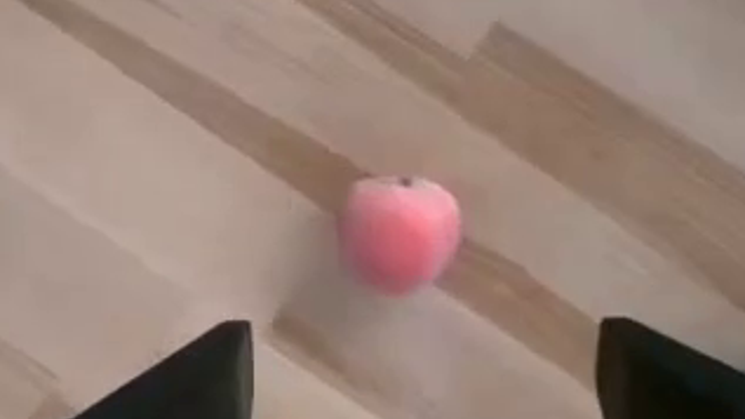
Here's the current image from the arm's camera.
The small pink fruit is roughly 1.3in across.
